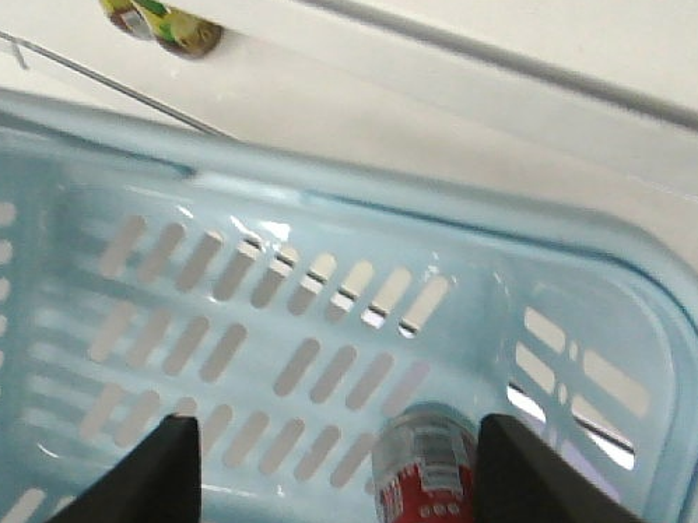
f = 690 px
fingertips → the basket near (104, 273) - 25 centimetres
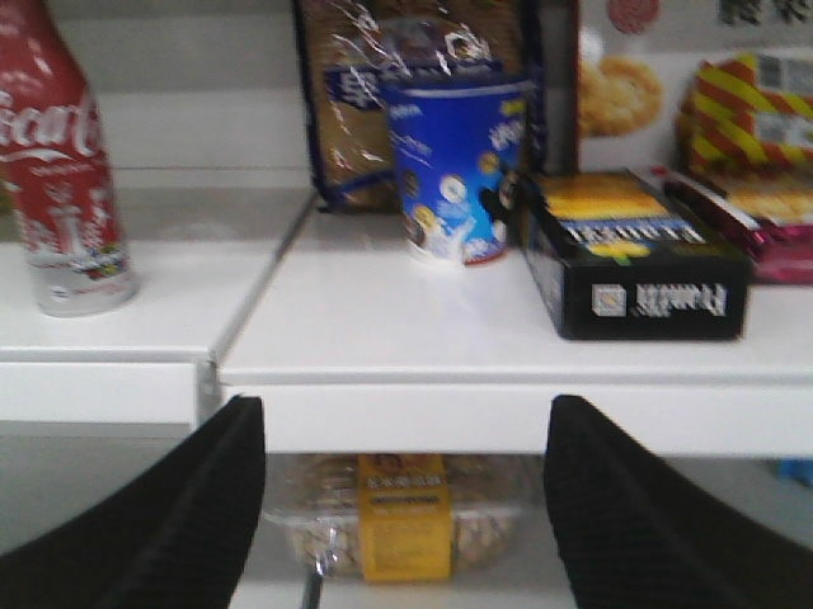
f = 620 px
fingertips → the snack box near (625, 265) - 20 centimetres
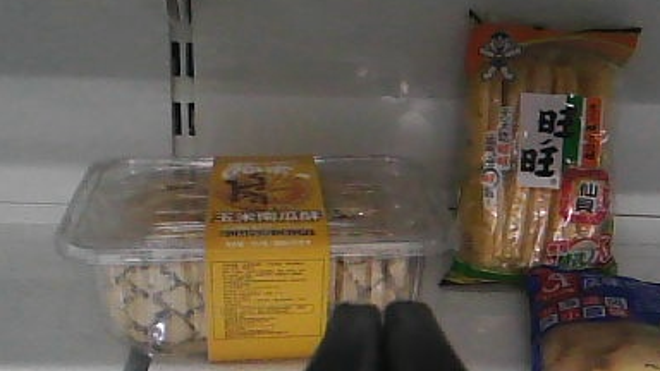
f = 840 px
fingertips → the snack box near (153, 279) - 41 centimetres
